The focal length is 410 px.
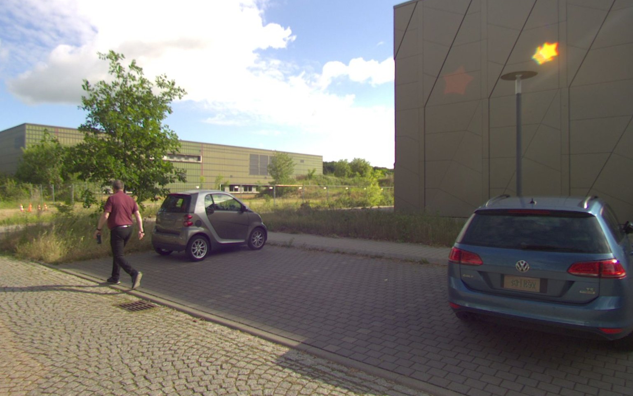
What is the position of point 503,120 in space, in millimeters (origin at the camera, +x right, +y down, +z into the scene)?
(7493, -3050, 17137)

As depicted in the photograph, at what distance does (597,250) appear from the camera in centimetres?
377

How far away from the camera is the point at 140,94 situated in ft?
38.5

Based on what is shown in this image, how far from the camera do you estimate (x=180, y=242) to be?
28.8 ft

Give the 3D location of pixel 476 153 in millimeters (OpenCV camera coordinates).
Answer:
(6638, -1816, 17778)

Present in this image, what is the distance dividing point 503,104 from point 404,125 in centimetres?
428

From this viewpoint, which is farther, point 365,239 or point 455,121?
point 455,121

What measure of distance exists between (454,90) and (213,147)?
2549 inches

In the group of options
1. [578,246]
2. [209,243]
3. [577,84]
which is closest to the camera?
[578,246]

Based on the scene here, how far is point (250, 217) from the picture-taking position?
10228mm

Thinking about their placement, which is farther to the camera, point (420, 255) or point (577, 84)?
point (577, 84)

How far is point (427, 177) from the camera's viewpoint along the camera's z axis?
19.1 m

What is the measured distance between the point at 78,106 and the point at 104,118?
4.90 ft

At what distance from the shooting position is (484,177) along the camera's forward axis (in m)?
17.6

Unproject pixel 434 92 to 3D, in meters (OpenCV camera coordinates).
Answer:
(5.27, -4.61, 18.81)

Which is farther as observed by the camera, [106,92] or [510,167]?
[510,167]

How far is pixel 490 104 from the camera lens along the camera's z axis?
57.1 ft

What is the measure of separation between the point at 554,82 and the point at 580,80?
0.78 m

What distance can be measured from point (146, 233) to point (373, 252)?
5.31 metres

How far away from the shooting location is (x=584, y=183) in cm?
1560

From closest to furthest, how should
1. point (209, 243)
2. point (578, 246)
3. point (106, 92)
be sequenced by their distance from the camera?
point (578, 246), point (209, 243), point (106, 92)

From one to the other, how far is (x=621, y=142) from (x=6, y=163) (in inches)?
2796

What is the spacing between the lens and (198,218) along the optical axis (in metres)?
9.05
